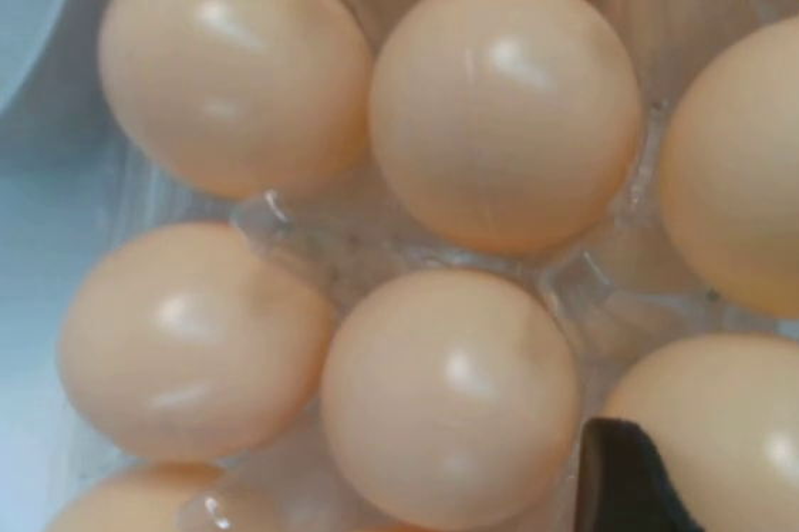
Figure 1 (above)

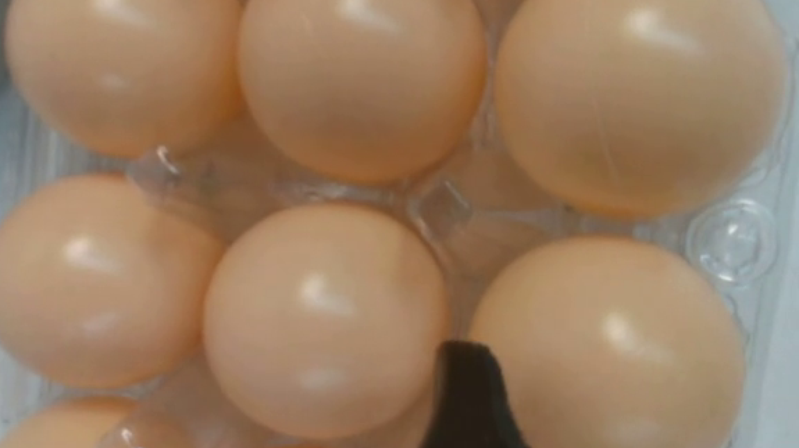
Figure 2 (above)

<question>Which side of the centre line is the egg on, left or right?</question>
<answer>left</answer>
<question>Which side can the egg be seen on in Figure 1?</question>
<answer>left</answer>
